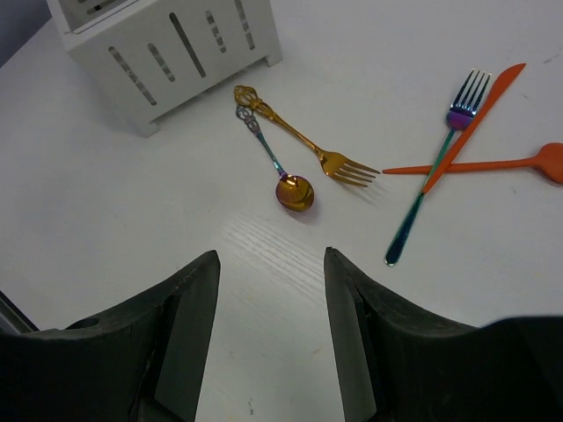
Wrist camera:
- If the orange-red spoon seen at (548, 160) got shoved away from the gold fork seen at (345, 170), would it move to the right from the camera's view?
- yes
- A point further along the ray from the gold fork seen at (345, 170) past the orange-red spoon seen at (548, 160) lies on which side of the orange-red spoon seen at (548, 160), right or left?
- right
